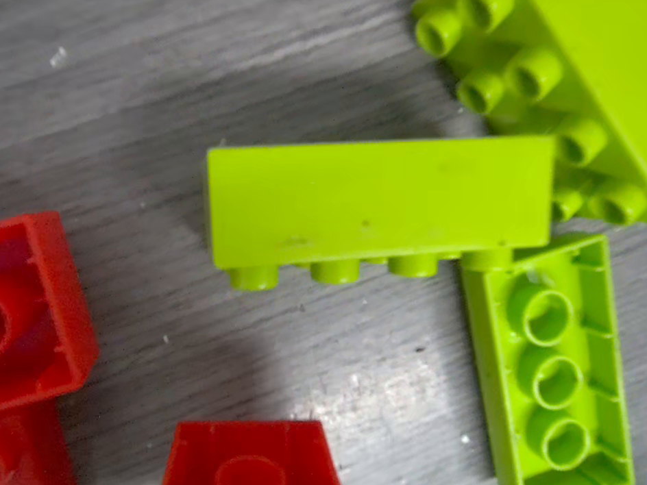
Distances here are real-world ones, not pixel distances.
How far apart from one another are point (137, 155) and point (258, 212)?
0.04 m

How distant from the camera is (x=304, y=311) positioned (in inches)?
4.53

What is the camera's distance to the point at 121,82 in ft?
0.32

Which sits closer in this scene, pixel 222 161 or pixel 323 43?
pixel 222 161

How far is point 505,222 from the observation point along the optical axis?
0.09m

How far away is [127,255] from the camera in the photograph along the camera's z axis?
0.330 ft

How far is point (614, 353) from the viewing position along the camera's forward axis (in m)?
0.12

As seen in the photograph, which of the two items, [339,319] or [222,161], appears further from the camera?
[339,319]

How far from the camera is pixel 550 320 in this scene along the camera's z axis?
0.12 m

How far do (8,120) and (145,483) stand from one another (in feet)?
0.28

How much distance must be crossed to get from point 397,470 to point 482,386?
0.03m

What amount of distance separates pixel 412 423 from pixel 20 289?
101 millimetres

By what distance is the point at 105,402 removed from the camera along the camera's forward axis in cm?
10.2

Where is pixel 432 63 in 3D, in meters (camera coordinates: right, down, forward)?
(0.025, -0.040, 0.118)

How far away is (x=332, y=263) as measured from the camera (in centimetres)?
8.7

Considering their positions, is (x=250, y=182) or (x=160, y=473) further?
(x=160, y=473)

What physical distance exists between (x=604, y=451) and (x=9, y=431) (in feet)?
0.48

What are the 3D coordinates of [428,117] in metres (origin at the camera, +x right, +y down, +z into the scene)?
(0.024, -0.028, 0.119)

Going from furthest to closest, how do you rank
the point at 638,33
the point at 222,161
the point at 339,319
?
the point at 339,319
the point at 638,33
the point at 222,161

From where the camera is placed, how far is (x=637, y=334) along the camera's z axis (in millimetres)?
145

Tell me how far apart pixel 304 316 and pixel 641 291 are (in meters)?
0.10

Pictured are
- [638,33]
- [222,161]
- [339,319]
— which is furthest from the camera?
[339,319]

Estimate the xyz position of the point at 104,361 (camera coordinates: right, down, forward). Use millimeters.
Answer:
(-52, 26, 101)
